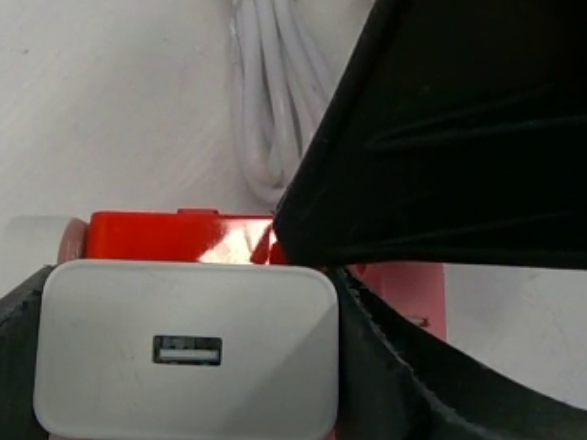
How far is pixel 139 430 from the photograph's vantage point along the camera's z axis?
117mm

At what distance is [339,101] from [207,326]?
48 mm

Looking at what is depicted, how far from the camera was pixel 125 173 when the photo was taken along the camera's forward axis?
284 mm

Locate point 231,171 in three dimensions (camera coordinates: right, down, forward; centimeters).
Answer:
(-2.7, -2.1, 29.3)

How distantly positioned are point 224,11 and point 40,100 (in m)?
0.095

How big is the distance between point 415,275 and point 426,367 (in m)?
0.066

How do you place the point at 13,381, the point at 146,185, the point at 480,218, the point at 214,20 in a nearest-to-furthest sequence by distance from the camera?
the point at 13,381, the point at 480,218, the point at 146,185, the point at 214,20

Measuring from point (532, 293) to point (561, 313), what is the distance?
15 millimetres

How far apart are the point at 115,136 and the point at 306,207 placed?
0.554 feet

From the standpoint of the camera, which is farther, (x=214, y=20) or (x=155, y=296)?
(x=214, y=20)

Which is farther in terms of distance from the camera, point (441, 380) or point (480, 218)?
point (480, 218)

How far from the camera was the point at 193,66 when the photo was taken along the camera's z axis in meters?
0.302

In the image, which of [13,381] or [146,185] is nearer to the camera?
[13,381]

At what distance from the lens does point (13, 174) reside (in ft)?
0.905

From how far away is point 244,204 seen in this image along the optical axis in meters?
0.290

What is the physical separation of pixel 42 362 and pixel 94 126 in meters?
0.188

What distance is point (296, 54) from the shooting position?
27.1 cm

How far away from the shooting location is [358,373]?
0.110 meters

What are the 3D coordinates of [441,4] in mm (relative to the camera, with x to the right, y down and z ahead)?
(24, -35, 111)

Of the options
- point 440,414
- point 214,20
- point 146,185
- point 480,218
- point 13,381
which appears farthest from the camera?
point 214,20

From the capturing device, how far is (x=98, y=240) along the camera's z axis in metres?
0.177

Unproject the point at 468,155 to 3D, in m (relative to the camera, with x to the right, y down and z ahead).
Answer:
(0.031, -0.012, 0.122)

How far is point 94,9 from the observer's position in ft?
0.990
